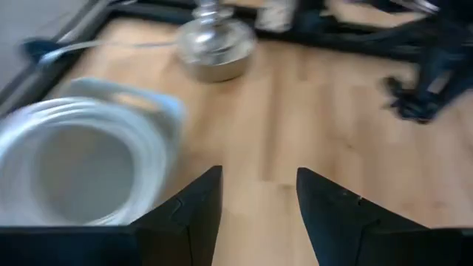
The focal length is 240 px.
**Question:** Need the left-right offset of the white bin seen at column 74, row 162 wrt the fingertips. Roughly is fine.
**Answer:** left: 20 cm

**Question:** Guess how far the white bin seen at column 74, row 162 is from the lens. Roughly is fine.
**Answer:** 28 cm

